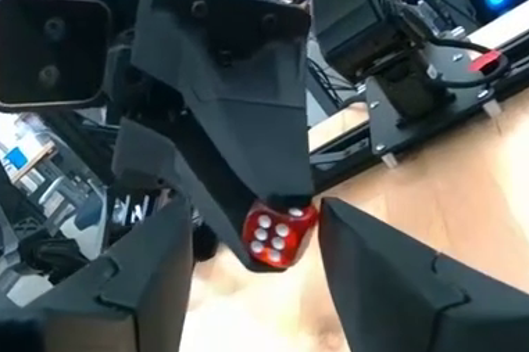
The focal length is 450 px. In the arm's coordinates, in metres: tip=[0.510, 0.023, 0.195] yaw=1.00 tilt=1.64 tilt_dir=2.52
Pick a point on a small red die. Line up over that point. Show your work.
Small red die: pixel (279, 237)
Going straight down, the gripper lands at: (272, 227)
Gap right in the picture ~ 0.000 m
Gap up in the picture ~ 0.001 m
Picture right, in the arm's axes = (cos(yaw), sin(yaw)) = (cos(1.00), sin(1.00)) = (0.540, 0.841)
Picture up, in the arm's axes = (-sin(yaw), cos(yaw)) = (-0.841, 0.540)
Move = gap right * picture right + gap up * picture up = 0.000 * (0.540, 0.841) + 0.001 * (-0.841, 0.540) = (-0.001, 0.001) m
Target = tip + move = (0.510, 0.023) + (-0.001, 0.001) = (0.509, 0.024) m
Length of the move = sqrt((-0.001)**2 + 0.001**2) = 0.001 m
Already lined up (within 0.02 m)? 0.001 < 0.02, so yes
